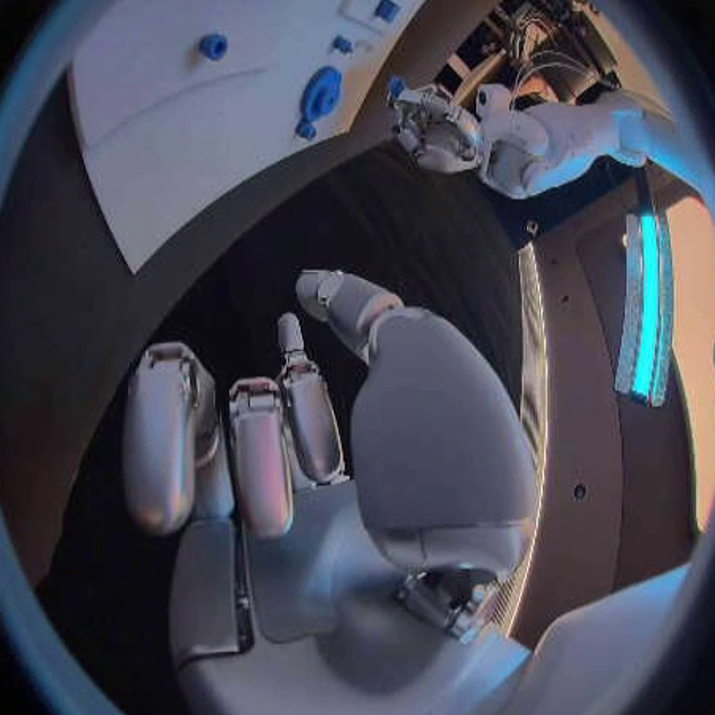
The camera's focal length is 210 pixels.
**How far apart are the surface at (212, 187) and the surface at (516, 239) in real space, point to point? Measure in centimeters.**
366.9 centimeters

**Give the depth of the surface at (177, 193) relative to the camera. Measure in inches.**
4.6 inches

